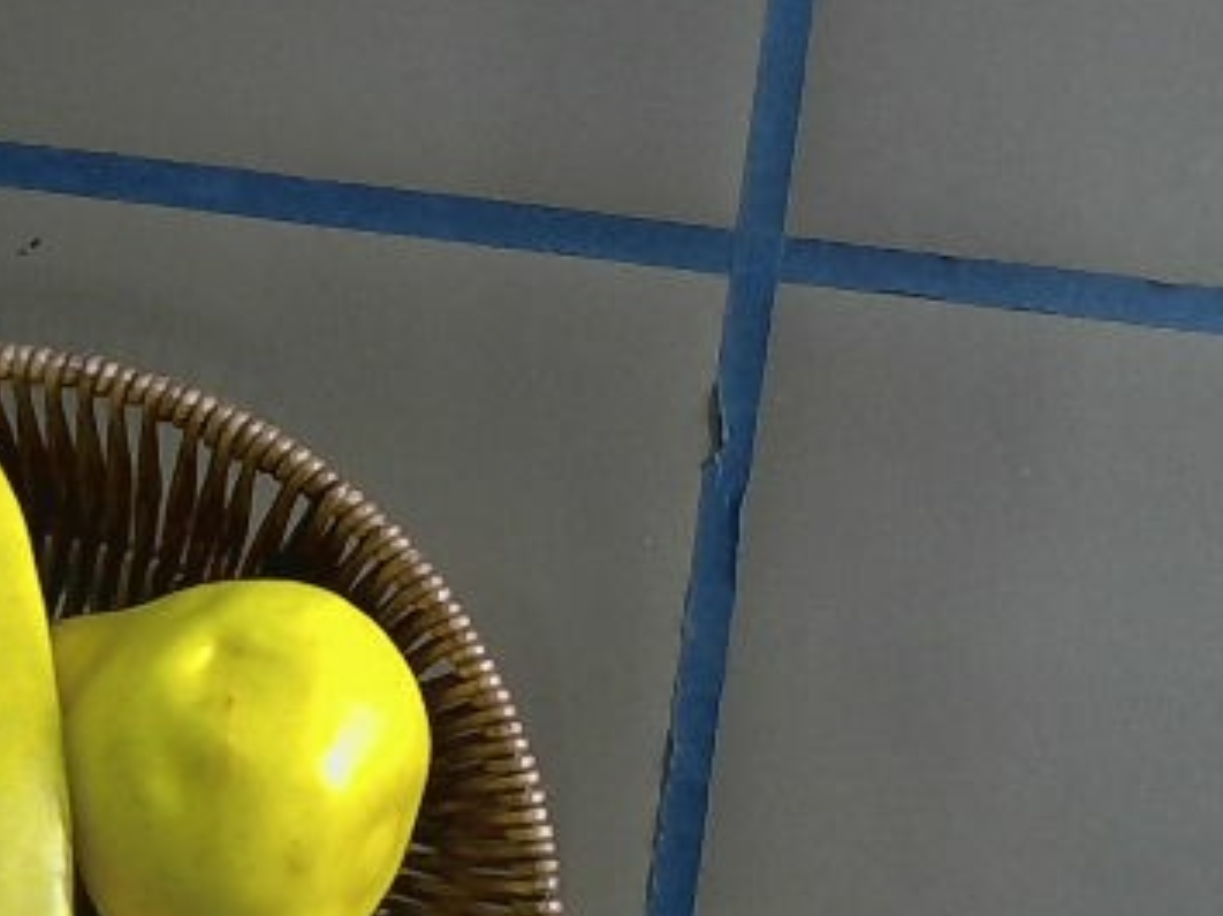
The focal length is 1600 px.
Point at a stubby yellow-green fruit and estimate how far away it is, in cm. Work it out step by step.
Position in the image: (240, 786)
Opposite edges: (75, 807), (425, 766)
Span in the image = √((425 − 75)² + (807 − 766)²) = 352 px
Real span ≈ 6.1 cm
Depth = focal length × real span / span in the image = 1600 × 6.1 / 352 = 27.7 cm
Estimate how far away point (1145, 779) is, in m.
0.346
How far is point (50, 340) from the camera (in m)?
0.352
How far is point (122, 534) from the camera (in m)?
0.330
